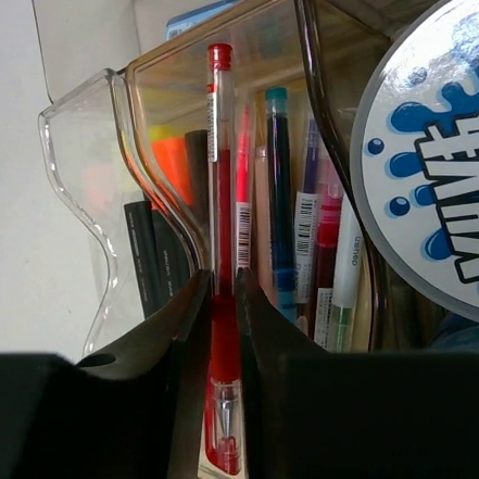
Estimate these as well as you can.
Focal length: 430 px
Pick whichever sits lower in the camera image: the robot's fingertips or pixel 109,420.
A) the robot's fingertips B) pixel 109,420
B
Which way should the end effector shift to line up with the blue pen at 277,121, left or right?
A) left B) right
B
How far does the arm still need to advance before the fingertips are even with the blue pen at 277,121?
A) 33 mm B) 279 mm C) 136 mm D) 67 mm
D
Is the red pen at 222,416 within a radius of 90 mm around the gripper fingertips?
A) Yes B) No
A
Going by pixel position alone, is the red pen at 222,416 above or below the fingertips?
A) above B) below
B
